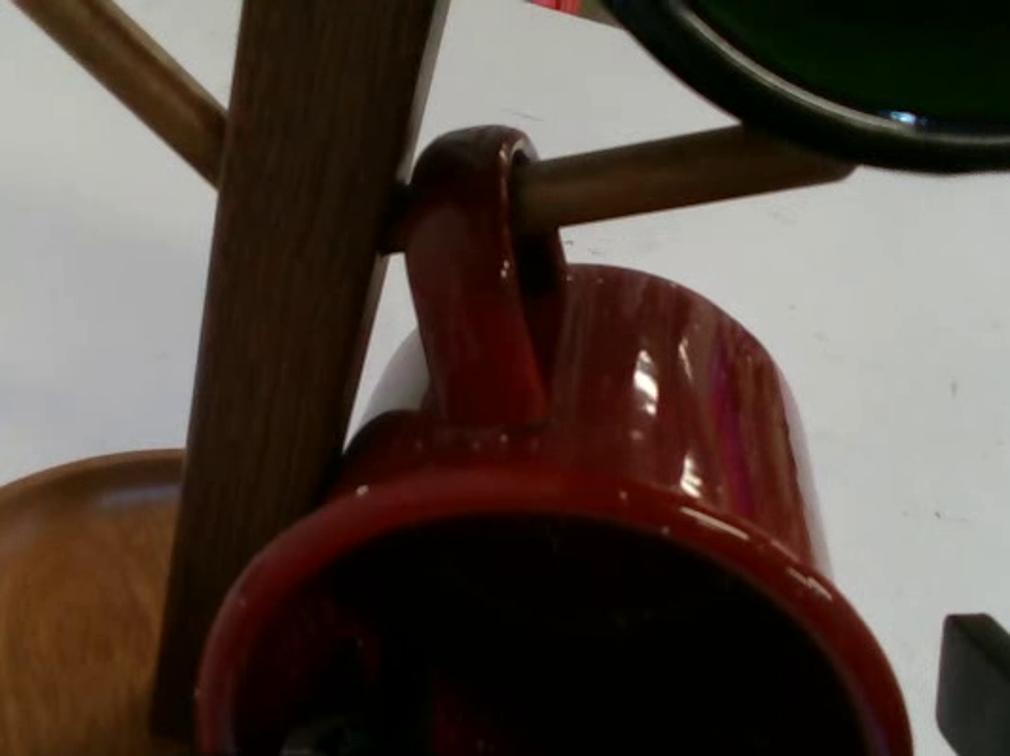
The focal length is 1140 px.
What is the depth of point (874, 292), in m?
0.51
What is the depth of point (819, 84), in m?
0.10
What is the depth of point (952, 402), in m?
0.45
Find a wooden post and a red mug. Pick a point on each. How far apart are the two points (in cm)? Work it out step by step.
Wooden post: at (332, 74), depth ≈ 14.4 cm
Red mug: at (569, 506), depth ≈ 14.2 cm
Offset across the image ≈ 6.2 cm
Depth offset = 14.4 − 14.2 = 0.2 cm
Distance = √(offset across the image² + depth offset²) = √(6.2² + 0.2²) = 6.2 cm
